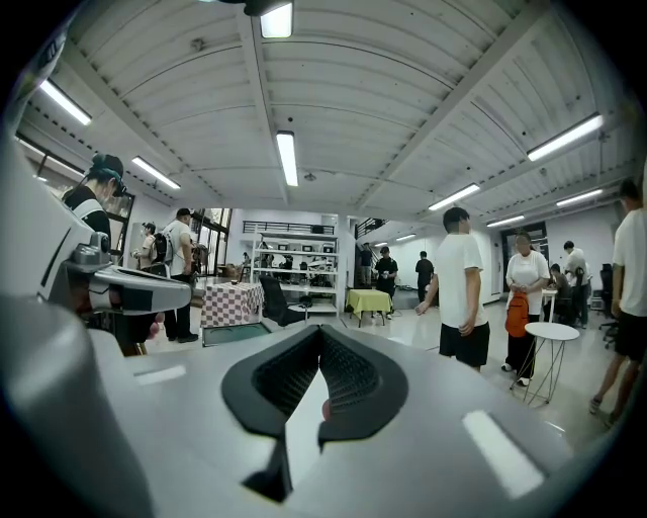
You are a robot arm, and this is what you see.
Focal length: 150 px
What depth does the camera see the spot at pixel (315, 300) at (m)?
3.834 m.

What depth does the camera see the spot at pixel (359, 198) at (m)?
3.756 m.

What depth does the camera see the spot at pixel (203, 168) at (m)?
2.392 m.

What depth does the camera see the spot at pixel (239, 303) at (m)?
1.796 m.

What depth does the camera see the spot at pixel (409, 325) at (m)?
2.756 m.

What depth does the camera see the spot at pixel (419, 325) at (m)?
2.726 m.

